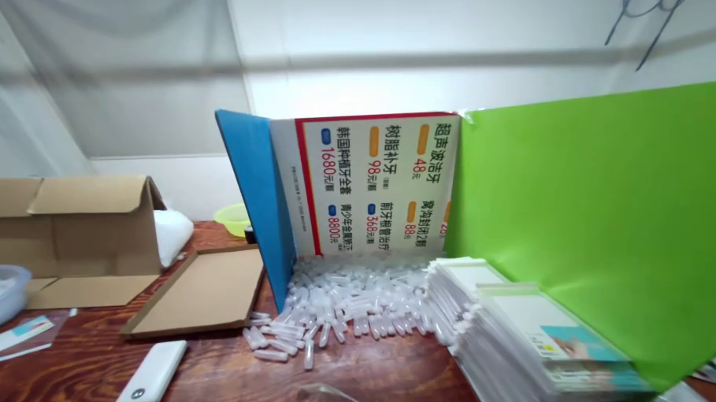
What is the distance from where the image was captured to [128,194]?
71.9cm

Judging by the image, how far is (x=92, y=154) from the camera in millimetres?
1583

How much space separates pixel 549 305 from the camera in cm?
39.4

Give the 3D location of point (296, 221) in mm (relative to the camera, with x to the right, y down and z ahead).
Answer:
(-206, 94, 797)

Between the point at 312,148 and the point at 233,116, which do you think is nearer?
the point at 233,116

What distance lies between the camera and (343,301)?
61.6cm

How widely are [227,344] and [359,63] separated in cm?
179.8

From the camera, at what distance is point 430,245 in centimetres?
88.7

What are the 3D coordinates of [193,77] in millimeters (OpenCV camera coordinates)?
(-1008, -982, 1588)

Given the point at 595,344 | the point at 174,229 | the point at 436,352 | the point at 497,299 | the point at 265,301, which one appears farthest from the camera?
the point at 174,229

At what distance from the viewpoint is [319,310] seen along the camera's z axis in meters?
0.585

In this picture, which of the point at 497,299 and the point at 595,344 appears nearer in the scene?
the point at 595,344

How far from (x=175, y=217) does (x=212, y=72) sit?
1.315 meters

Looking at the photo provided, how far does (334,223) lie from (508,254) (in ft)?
1.587

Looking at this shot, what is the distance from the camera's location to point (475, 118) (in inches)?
24.31

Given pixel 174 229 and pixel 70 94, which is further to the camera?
pixel 70 94

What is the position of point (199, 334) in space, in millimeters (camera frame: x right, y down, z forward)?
(-375, 421, 501)

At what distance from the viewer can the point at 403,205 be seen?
80.5 centimetres

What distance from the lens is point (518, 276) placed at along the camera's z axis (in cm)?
50.5

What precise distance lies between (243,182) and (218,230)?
93.6cm

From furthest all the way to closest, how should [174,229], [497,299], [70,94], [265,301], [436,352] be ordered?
[70,94] → [174,229] → [265,301] → [436,352] → [497,299]

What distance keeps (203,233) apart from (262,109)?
1.118 m

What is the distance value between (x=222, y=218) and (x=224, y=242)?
0.160 metres
